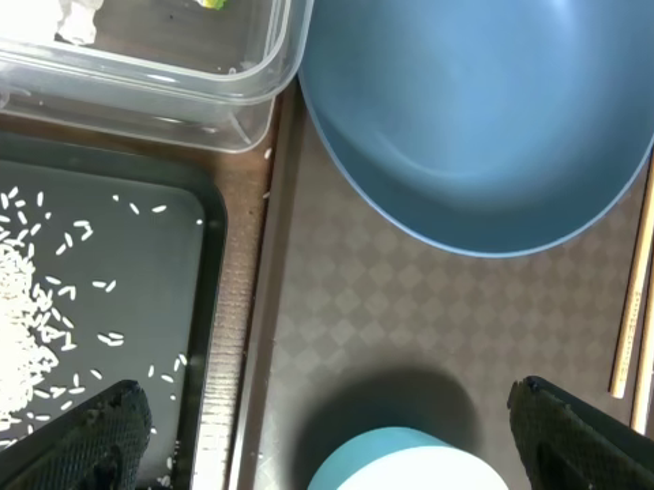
Work out how far the surface at (349,309) is from the camera's viewpoint. Answer in a sentence.

From the lens, the surface at (349,309) is about 25.2 centimeters away.

Does the gap between the lens and the surface at (255,369) exceed 10 centimeters? Answer yes or no.

yes

Estimate the camera's range to the surface at (29,245). Answer in a sentence.

From the viewpoint of this photo, the surface at (29,245) is 21.0 centimeters away.

Find the distance between the surface at (338,369) and the camera. Answer in a sentence.

Along the camera's viewing axis, the surface at (338,369) is 25.3 centimeters out.

How far is the surface at (338,369) located from the surface at (349,309)? Answer in a sentence.

The surface at (338,369) and the surface at (349,309) are 3.5 centimeters apart.

Camera distance of the surface at (34,395)? Tell me briefly.

The camera depth at the surface at (34,395) is 21.4 centimeters.

